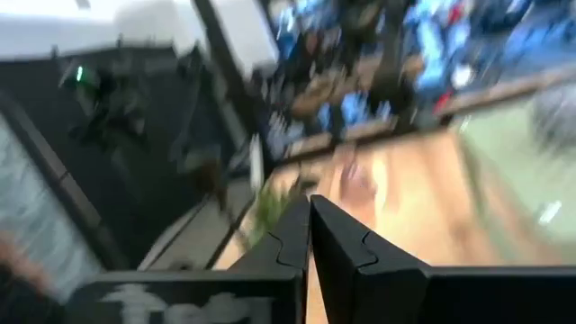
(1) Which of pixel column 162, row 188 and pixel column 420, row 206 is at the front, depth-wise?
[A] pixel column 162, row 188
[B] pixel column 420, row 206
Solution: B
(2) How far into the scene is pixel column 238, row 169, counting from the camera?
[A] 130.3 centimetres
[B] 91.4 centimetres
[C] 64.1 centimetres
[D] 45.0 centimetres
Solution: B
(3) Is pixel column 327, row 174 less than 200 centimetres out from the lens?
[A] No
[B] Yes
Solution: B
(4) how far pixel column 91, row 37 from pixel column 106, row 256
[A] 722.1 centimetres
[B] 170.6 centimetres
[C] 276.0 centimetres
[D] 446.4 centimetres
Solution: B
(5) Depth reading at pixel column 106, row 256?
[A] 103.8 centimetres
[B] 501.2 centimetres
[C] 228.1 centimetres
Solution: C
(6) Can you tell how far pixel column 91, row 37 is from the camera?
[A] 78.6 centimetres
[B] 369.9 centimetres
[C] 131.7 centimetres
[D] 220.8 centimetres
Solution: D
